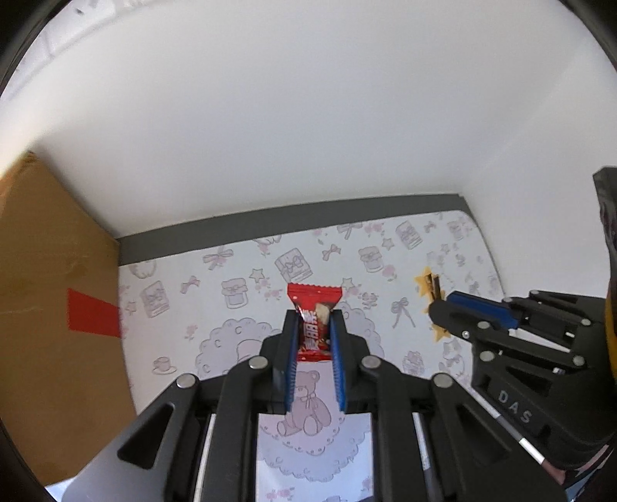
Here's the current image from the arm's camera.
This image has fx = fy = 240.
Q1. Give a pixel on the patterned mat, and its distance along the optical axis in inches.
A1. <239, 294>, 11.0 inches

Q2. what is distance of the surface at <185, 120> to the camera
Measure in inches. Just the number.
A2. 6.0

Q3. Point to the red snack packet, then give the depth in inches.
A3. <314, 309>, 4.7 inches

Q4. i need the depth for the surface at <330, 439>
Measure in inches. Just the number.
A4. 8.9

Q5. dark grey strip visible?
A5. Yes.

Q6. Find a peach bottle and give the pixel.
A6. Peach bottle not found.

